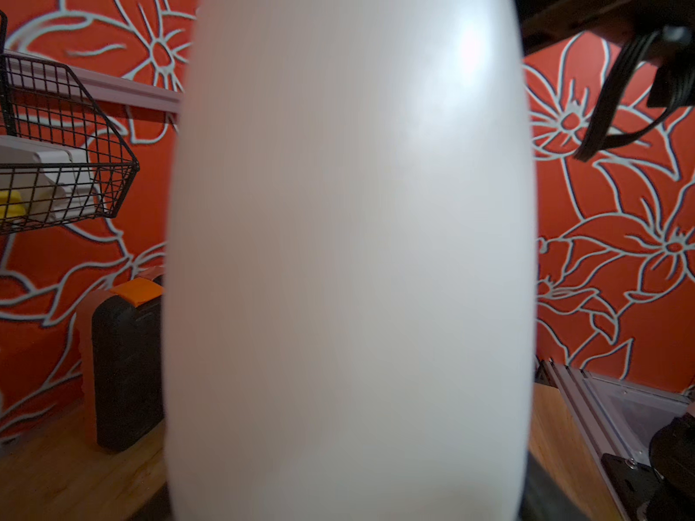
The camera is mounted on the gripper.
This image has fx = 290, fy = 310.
The spot at pixel <93, 334> — depth? Roughly 302 mm.
Could you check which is nearer to the camera, the spot at pixel <81, 50> or the spot at pixel <641, 267>? The spot at pixel <81, 50>.
Work out how far the spot at pixel <690, 302> is from the camera's viewpoint. Roughly 503 mm.
Could you estimate how far the spot at pixel <569, 445> is from the camera? Roughly 425 mm.
